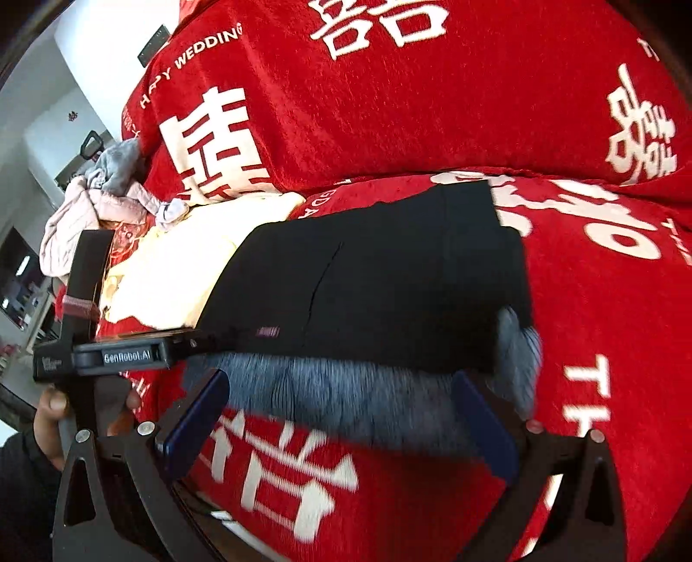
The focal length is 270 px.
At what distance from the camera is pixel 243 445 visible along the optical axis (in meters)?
0.197

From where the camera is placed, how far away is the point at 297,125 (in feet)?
1.334

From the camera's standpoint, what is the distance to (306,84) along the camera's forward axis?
34.5cm

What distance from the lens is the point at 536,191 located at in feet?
0.871

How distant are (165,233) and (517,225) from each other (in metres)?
0.769

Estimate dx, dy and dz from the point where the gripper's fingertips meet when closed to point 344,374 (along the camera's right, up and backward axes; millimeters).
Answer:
(1, -6, -9)

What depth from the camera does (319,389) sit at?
0.139 metres

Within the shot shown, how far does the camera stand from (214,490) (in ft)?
0.606

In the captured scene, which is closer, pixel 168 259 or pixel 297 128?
pixel 297 128

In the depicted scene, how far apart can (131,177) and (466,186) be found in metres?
0.921

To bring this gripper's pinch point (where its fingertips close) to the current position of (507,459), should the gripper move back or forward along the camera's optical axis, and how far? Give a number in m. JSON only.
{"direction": "back", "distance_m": 0.071}

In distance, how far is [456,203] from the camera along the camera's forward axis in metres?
0.181

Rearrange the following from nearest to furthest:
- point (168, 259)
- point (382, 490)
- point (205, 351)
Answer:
point (382, 490)
point (205, 351)
point (168, 259)

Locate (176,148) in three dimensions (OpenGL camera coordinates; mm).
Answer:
(-427, 381, -517)

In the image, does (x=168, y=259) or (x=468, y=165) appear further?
(x=168, y=259)

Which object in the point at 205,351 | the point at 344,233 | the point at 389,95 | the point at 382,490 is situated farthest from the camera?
the point at 389,95

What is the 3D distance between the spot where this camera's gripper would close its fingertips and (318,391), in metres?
0.023

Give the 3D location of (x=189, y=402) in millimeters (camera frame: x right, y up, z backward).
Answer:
(-54, -39, -79)

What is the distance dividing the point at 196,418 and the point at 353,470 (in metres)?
0.127

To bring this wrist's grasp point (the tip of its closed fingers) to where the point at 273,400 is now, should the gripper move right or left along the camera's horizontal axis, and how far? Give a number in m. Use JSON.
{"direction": "left", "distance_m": 0.041}

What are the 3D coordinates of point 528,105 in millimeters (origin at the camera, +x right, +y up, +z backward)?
(248, 249, -214)

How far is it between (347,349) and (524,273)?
0.121 metres

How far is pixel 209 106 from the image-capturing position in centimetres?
43.7

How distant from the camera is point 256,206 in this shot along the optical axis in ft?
1.684

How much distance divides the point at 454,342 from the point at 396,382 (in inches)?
1.42

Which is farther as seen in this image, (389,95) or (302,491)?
(389,95)

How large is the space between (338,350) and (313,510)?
12.7 centimetres
